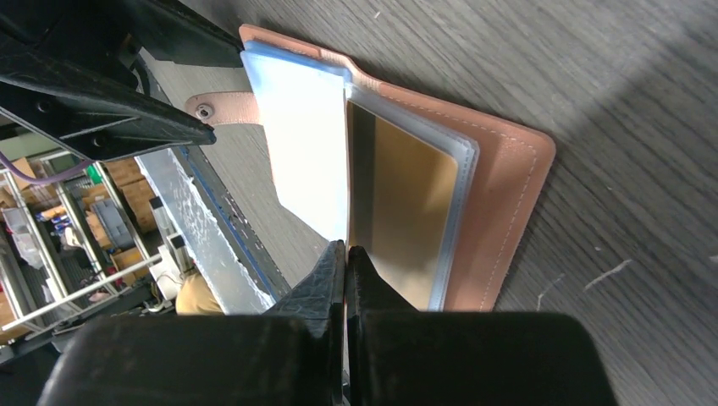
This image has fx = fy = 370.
Prompt: Please identify which of point x=317, y=90 and point x=573, y=147 is nearest the camera. Use a full sentence.
Response: Between point x=317, y=90 and point x=573, y=147, the one that comes first in depth is point x=573, y=147.

Prompt: How much more distant from the viewpoint is point x=335, y=103 than point x=633, y=259? Use a full sentence.
Response: Along the optical axis, point x=335, y=103 is offset behind point x=633, y=259 by 54 mm.

Prompt: Work out whether point x=31, y=274 or point x=257, y=54 is the more distant one. Use a full sentence.
Response: Of the two, point x=31, y=274 and point x=257, y=54, the farther is point x=31, y=274.

Prompt: Does point x=26, y=365 sit beyond the 2300 mm mark from the camera?
Response: Yes

